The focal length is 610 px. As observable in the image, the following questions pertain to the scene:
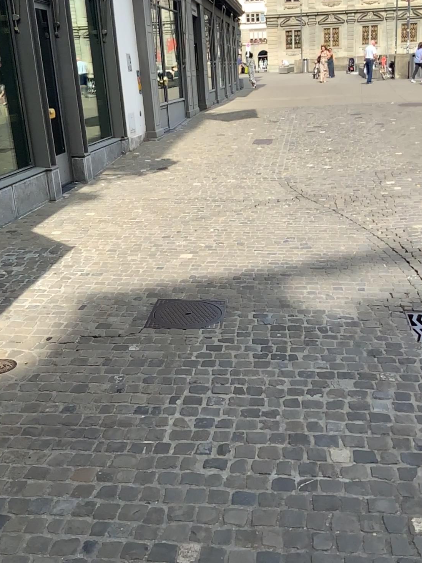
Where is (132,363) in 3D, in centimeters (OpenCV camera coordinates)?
(-45, 47, 353)

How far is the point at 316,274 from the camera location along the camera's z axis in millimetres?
4889

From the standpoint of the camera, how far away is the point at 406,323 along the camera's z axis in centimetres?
396

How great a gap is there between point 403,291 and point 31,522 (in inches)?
123

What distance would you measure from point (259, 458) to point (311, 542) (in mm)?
534

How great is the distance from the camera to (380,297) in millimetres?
4419

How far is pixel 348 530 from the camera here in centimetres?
221

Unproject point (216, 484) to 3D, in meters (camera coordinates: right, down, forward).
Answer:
(0.02, 0.82, 2.50)

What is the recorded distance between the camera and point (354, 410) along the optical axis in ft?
9.82

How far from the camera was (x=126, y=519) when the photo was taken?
2327 millimetres

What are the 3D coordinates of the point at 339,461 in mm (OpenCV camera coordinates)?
(549, 767, 2610)

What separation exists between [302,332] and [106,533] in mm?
1981

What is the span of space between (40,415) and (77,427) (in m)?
0.24

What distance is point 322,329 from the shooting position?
155 inches

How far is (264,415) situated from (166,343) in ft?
3.24

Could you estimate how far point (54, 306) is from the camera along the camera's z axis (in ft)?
14.3

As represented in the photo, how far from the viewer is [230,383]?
3289mm
